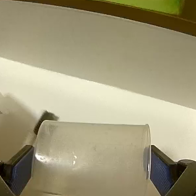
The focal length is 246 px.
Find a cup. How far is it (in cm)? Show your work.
Location: (92, 161)
Opposite edges: (33, 156), (151, 165)
Size in the image = sqrt((151 - 33)^2 + (165 - 156)^2) = 118 px
Physical size: about 6.4 cm
Distance = focal length * physical size / size in the image = 246 * 6.4 / 118 = 13.3 cm
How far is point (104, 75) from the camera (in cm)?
27.1
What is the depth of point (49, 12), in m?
0.22
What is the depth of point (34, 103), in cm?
28.2
